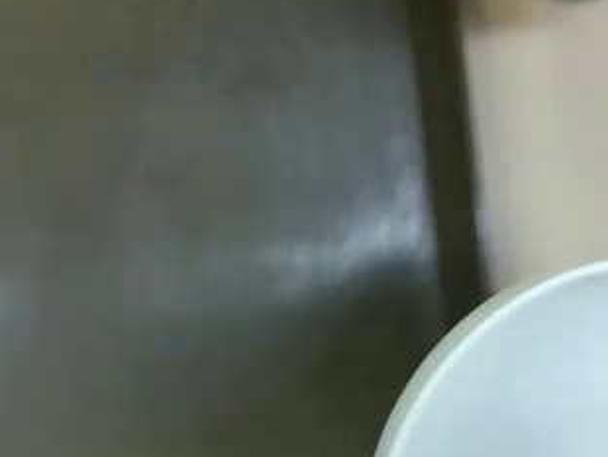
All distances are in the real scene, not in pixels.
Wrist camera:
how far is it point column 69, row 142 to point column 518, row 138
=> Around 8.2 inches.
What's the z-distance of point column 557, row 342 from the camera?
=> Around 5.7 inches.
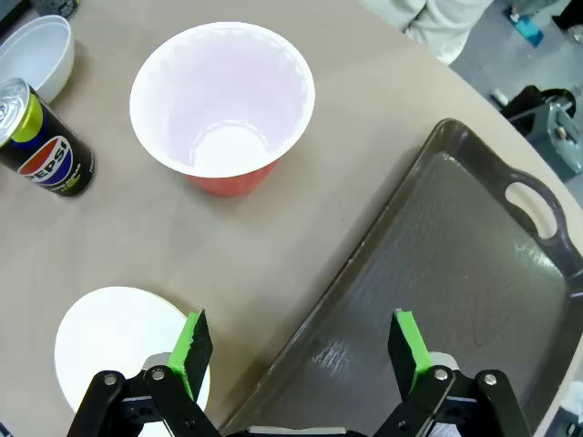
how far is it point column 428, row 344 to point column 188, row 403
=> Around 9.1 inches.
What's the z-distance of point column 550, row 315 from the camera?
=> Around 10.9 inches.
